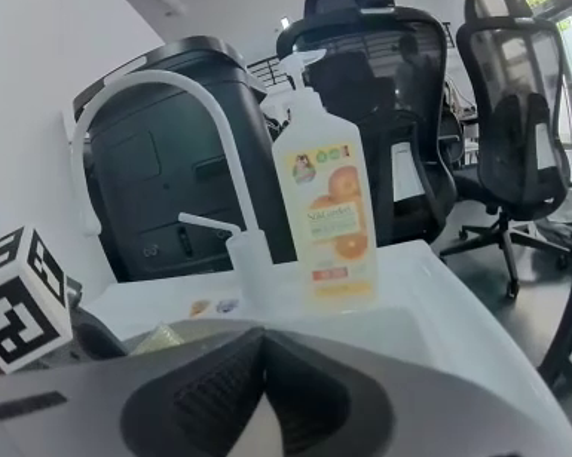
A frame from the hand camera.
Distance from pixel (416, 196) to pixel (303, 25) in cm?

55.6

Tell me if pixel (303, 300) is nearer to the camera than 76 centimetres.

Yes

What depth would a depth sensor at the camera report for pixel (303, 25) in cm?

44.1

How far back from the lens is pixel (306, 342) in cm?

9.2

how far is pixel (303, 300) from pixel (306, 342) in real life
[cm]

22.9

